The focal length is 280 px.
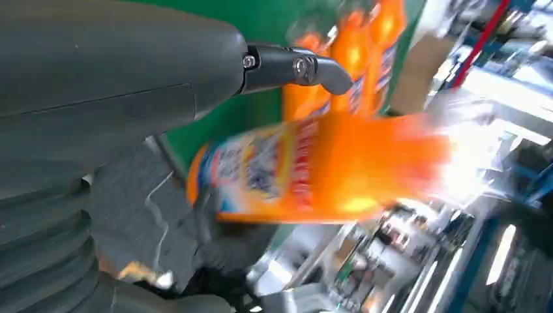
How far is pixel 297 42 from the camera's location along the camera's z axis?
325 mm

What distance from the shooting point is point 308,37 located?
1.074 feet

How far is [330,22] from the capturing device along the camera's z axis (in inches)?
14.10

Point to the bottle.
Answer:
[306, 169]
